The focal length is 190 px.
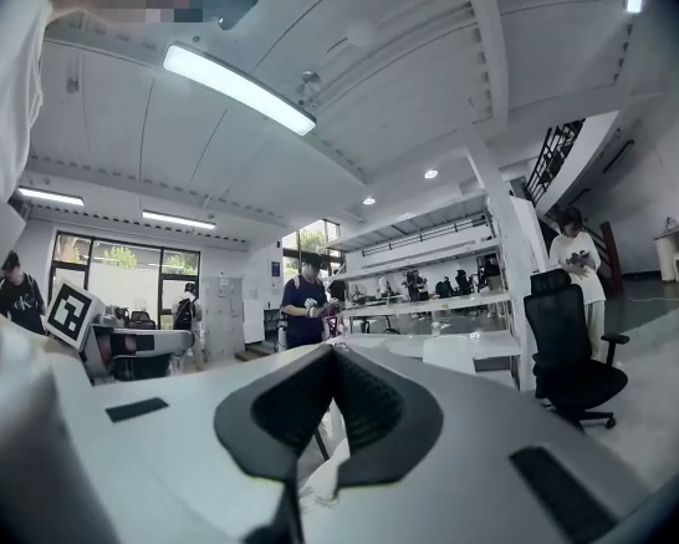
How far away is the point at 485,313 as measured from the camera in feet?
12.931

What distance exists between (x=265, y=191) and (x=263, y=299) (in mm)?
3274

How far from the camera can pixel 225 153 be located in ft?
5.639

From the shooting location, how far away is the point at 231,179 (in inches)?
87.11

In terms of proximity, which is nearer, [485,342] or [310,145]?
[485,342]

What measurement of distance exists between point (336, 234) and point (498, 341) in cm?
730.0

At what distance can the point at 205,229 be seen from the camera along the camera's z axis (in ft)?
12.046

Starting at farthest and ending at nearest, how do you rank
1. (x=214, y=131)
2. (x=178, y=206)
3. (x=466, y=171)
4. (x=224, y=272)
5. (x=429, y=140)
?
(x=466, y=171) > (x=224, y=272) > (x=178, y=206) > (x=429, y=140) > (x=214, y=131)

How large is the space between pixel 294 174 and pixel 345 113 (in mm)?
1132

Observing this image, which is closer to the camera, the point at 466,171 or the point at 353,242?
the point at 353,242

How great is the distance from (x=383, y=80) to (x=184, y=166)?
245.7 cm

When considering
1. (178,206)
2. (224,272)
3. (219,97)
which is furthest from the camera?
(224,272)

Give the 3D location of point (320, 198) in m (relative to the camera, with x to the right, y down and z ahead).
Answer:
(-0.329, -1.262, 3.066)

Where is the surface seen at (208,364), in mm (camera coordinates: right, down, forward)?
(-2593, 1909, 3153)

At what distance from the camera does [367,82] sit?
45.19 inches

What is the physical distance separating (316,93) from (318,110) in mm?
177

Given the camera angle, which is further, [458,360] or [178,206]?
[178,206]

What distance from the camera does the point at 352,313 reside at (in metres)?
2.025

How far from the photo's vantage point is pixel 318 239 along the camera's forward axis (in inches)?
282.61

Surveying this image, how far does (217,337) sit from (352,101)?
4.618m

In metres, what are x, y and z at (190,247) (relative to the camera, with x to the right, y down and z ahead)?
(-3.649, -0.540, 3.849)

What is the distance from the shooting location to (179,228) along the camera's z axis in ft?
11.055

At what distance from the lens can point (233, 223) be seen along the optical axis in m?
3.586
